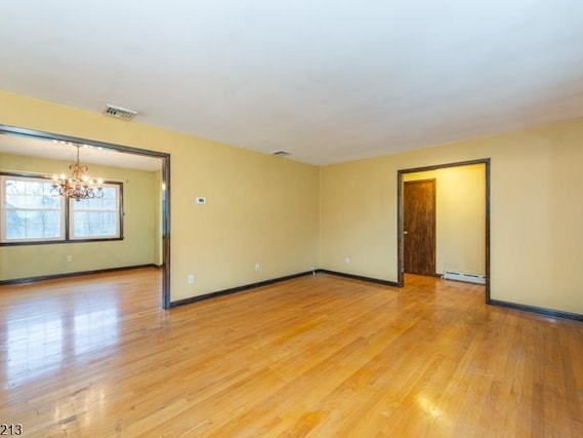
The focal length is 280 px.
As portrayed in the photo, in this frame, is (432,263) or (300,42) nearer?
(300,42)

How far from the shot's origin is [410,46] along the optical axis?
6.29 ft

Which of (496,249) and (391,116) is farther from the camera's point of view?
(496,249)

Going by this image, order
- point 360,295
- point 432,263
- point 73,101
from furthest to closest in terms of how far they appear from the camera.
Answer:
point 432,263
point 360,295
point 73,101

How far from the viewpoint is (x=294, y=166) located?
580 centimetres

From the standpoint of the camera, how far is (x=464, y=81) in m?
2.40

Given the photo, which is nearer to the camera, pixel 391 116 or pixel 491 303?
pixel 391 116

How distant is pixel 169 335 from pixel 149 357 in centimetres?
45

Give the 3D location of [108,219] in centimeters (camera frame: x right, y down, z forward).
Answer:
(-435, 0, 667)

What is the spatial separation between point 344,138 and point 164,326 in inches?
138

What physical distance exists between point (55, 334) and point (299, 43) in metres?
3.79

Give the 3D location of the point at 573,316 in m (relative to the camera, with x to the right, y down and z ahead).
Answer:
(3.47, 1.20, 3.37)

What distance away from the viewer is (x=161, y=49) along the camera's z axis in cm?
199

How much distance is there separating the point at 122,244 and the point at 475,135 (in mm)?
7568

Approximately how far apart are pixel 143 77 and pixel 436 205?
5656 mm

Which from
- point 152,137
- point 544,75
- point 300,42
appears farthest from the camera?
point 152,137

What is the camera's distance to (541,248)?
3599mm

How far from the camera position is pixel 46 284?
5.31m

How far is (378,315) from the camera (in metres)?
3.61

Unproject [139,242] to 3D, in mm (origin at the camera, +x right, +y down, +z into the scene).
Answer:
(-3846, 601, 7119)

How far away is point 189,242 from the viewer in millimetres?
4155

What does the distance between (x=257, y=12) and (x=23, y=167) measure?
639 centimetres

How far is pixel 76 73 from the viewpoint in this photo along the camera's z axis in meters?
2.34
